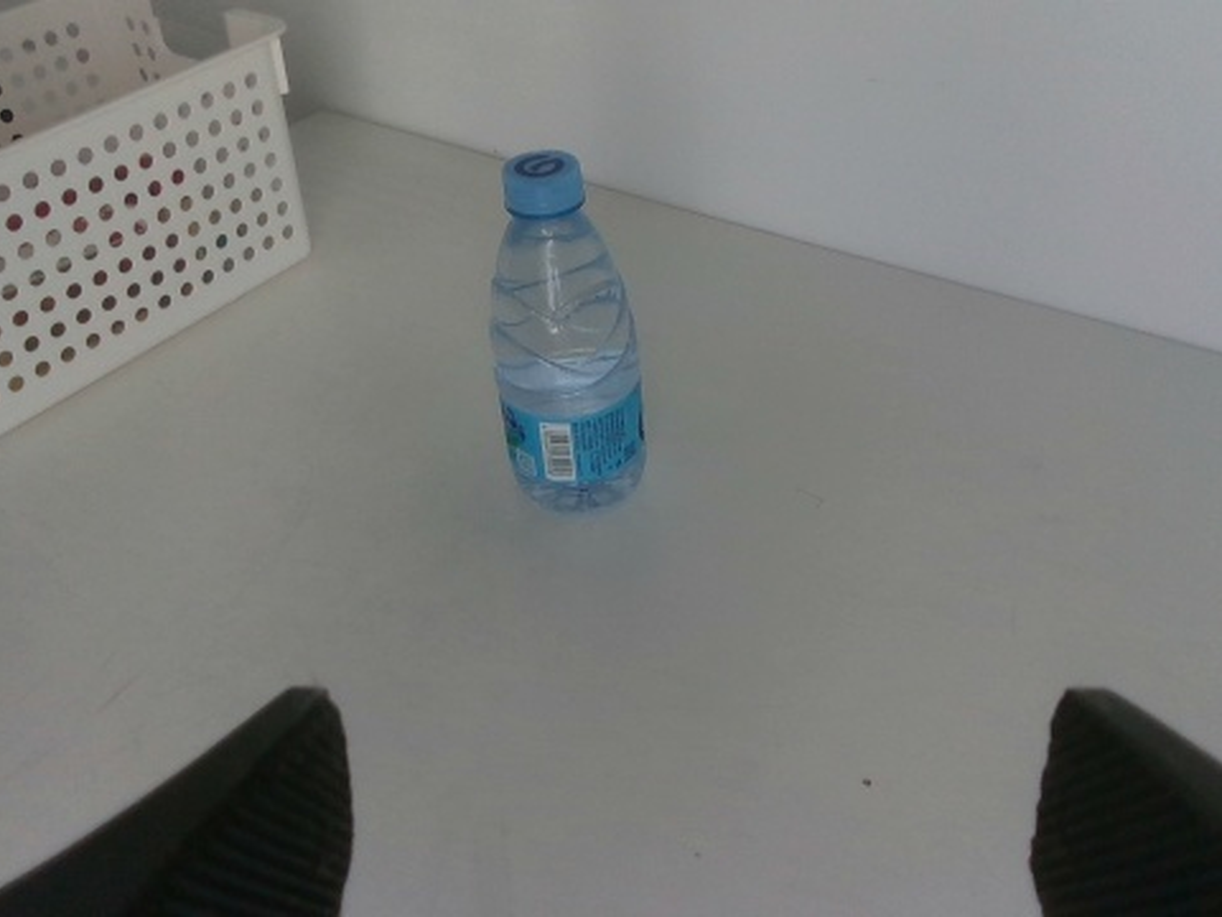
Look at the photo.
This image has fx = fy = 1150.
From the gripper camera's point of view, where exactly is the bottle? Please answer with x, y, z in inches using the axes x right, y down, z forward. (-1.2, -2.4, 18.7)
